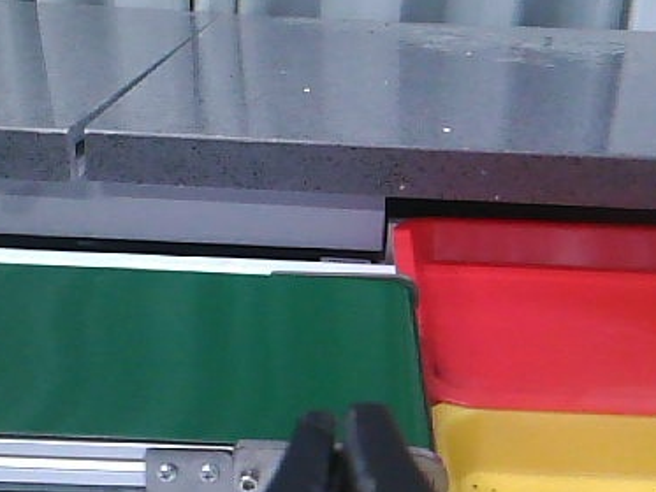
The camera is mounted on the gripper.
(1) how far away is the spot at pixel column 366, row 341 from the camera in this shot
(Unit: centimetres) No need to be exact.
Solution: about 40 cm
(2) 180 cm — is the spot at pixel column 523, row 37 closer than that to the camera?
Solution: yep
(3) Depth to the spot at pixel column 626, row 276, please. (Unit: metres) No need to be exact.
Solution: about 0.64 m
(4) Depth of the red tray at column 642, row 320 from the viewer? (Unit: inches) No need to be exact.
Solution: about 23 in
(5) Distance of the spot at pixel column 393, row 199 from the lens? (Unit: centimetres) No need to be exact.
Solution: about 64 cm
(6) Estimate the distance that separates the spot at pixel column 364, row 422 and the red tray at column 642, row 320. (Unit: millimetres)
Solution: about 513 mm
